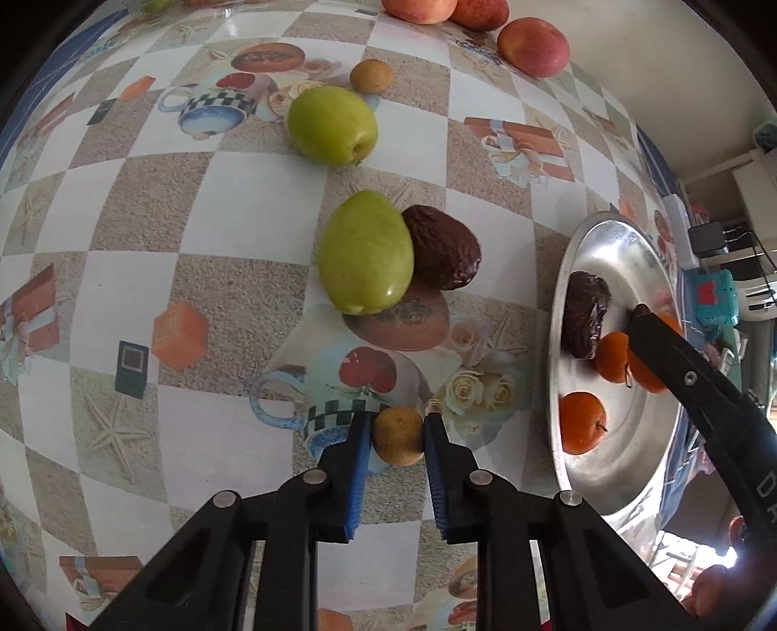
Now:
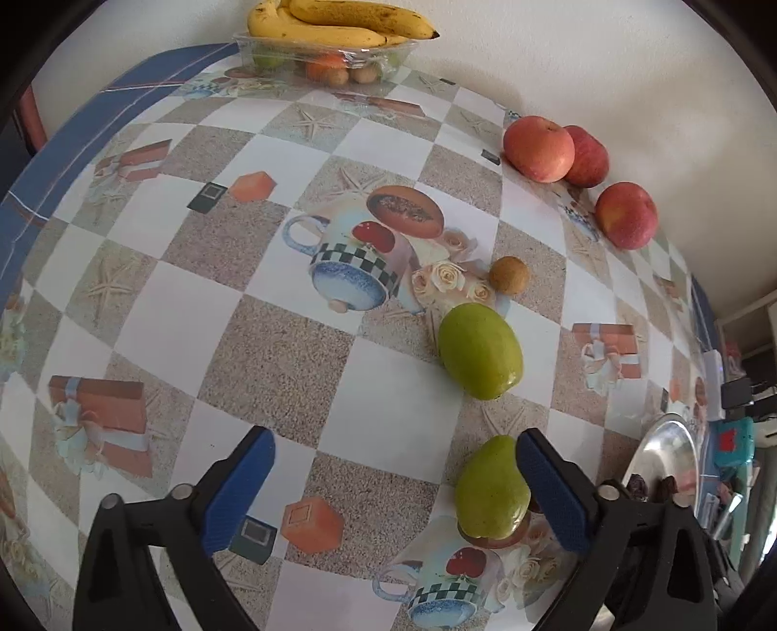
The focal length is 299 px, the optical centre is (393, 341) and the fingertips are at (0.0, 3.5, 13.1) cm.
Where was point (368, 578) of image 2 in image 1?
[244, 394]
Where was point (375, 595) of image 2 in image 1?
[258, 420]
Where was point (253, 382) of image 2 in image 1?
[129, 216]
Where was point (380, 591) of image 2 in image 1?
[261, 414]
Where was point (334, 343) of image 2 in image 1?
[196, 162]
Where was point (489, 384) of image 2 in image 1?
[335, 142]
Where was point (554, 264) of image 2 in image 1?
[435, 72]
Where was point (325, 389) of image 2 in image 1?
[186, 198]
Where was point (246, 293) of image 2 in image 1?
[128, 157]
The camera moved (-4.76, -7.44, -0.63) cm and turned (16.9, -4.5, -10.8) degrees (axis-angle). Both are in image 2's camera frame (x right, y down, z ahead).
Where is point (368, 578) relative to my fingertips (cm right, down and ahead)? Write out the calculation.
Match in image 1: (244, 394)
Lens distortion: noticeable, but triangulation still works here
Corrected for the turn = (244, 394) rotated by (-16.9, 4.5, 10.8) degrees = (245, 459)
Disparity in x = 245 - 368 = -123 px
Pixels from centre = 245 - 393 = -148 px
Depth = (focal length * move right - pixels from centre * move ahead) / disparity = (299 * (-4.76) - (-148) * (-0.63)) / (-123) = (-1423.24 - 93.24) / (-123) = -1516.48 / (-123) = 12.3 cm
Right of the camera ~ -1.3 cm
Down from the camera ~ 12.7 cm
Offset = (right, down, depth) - fingertips = (-1.3, 12.7, 12.3) - (0.0, 3.5, 13.1) = (-1.3, 9.2, -0.8) cm
Between the fingers? no
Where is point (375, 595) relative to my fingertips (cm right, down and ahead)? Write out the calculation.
Match in image 1: (258, 420)
Lens distortion: noticeable, but triangulation still works here
Corrected for the turn = (258, 420) rotated by (-16.9, 4.5, 10.8) degrees = (250, 491)
Disparity in x = 250 - 375 = -125 px
Pixels from centre = 250 - 393 = -143 px
Depth = (focal length * move right - pixels from centre * move ahead) / disparity = (299 * (-4.76) - (-143) * (-0.63)) / (-125) = (-1423.24 - 90.09) / (-125) = -1513.33 / (-125) = 12.1 cm
Right of the camera ~ -1.0 cm
Down from the camera ~ 14.1 cm
Offset = (right, down, depth) - fingertips = (-1.0, 14.1, 12.1) - (0.0, 3.5, 13.1) = (-1.0, 10.6, -1.0) cm
Between the fingers? no
